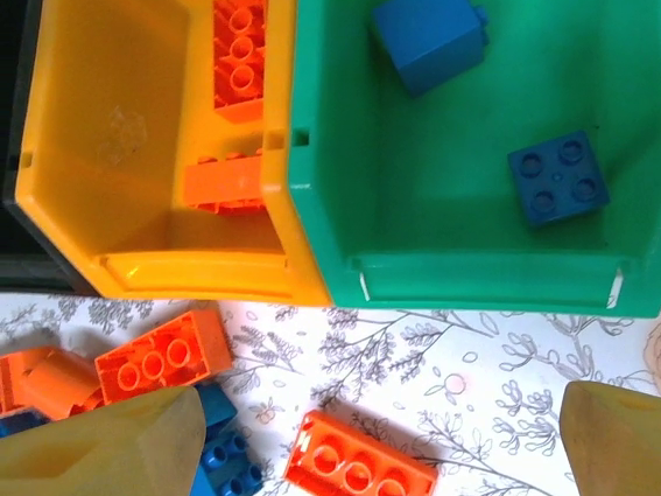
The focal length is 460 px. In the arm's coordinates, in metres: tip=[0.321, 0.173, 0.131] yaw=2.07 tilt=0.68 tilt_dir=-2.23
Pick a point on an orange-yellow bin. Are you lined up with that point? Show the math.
Orange-yellow bin: pixel (120, 118)
Spot straight below the gripper: (458, 354)
Error right in the image ≈ -0.151 m
Error up in the image ≈ 0.112 m
Image right, in the arm's axes = (cos(yaw), sin(yaw)) = (cos(2.07), sin(2.07)) = (-0.479, 0.878)
Image up, in the arm's axes = (-sin(yaw), cos(yaw)) = (-0.878, -0.479)
Move = error right × image right + error up × image up = -0.151 × (-0.479, 0.878) + 0.112 × (-0.878, -0.479) = (-0.026, -0.186) m
Target = tip + move = (0.321, 0.173) + (-0.026, -0.186) = (0.295, -0.013) m
Distance to move = √((-0.026)² + (-0.186)²) = 0.188 m
Lined up (within 0.02 m)? 0.188 ≥ 0.02, so no
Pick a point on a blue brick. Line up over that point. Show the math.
Blue brick: pixel (557, 176)
Spot straight below the gripper: (458, 354)
Error right in the image ≈ 0.045 m
Error up in the image ≈ 0.070 m
Image right, in the arm's axes = (cos(yaw), sin(yaw)) = (cos(2.07), sin(2.07)) = (-0.479, 0.878)
Image up, in the arm's axes = (-sin(yaw), cos(yaw)) = (-0.878, -0.479)
Move = error right × image right + error up × image up = 0.045 × (-0.479, 0.878) + 0.070 × (-0.878, -0.479) = (-0.083, 0.006) m
Target = tip + move = (0.321, 0.173) + (-0.083, 0.006) = (0.238, 0.179) m
Distance to move = √((-0.083)² + 0.006²) = 0.083 m
Already lined up (within 0.02 m)? 0.083 ≥ 0.02, so no
